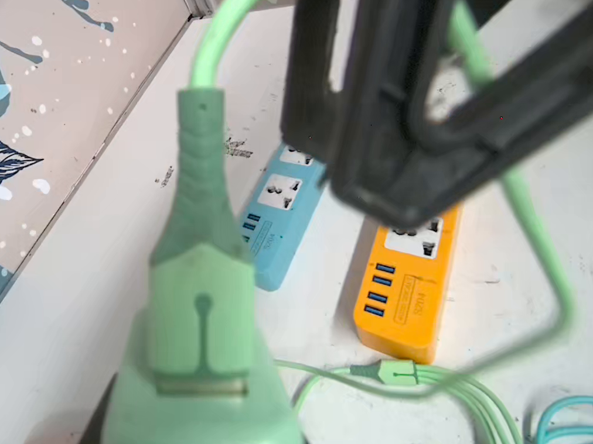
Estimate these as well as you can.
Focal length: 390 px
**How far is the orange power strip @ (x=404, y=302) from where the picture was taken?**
Around 0.306 m

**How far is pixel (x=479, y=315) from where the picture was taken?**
Around 0.325 m

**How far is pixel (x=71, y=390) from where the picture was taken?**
Around 0.350 m

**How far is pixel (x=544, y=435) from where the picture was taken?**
Around 0.280 m

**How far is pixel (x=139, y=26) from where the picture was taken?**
Around 0.614 m

